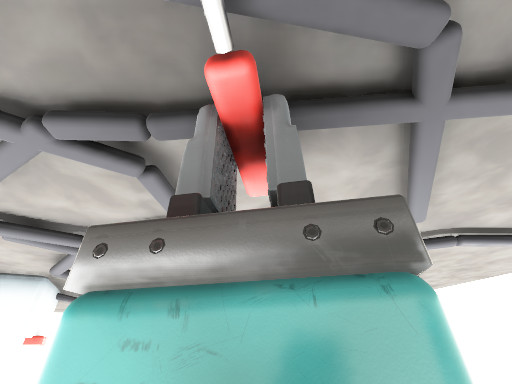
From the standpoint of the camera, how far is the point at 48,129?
0.420ft

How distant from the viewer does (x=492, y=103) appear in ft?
0.398

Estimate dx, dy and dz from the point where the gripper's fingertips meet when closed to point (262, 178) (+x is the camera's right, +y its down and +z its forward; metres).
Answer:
(0.008, 0.025, 0.014)

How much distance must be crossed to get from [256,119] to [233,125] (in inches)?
0.42

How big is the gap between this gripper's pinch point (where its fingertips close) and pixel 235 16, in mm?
49

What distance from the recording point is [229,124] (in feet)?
0.353

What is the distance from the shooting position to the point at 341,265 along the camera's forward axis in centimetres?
5.8

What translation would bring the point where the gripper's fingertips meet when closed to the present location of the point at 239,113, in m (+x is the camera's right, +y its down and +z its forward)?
(-0.003, -0.001, -0.025)

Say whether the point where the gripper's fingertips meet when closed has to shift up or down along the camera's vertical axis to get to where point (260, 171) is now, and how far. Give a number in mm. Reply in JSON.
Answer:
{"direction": "down", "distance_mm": 21}

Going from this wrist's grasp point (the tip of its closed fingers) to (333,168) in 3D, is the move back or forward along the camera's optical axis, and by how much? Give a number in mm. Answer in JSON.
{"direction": "forward", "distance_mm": 66}

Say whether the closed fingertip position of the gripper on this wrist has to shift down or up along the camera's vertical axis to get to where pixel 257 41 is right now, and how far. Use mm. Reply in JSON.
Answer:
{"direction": "up", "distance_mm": 38}

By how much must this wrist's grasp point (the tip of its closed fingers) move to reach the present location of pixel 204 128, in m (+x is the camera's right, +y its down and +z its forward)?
(-0.018, 0.005, -0.024)

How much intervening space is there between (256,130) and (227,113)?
1.6cm

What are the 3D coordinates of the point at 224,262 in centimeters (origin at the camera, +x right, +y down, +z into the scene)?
(-0.8, 1.8, 6.3)

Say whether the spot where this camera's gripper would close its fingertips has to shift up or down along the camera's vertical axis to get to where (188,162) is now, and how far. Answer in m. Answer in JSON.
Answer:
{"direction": "down", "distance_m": 0.021}

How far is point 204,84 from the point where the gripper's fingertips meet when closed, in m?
0.035

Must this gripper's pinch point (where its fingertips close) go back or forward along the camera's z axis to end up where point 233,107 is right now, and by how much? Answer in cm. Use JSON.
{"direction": "back", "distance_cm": 2.7}

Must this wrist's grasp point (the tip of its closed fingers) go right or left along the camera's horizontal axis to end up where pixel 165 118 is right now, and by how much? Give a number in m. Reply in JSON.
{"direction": "left", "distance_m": 0.044}

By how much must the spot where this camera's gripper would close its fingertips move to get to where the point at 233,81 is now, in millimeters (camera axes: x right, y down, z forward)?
(-4, -9, -37)

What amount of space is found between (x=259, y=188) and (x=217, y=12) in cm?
9.3
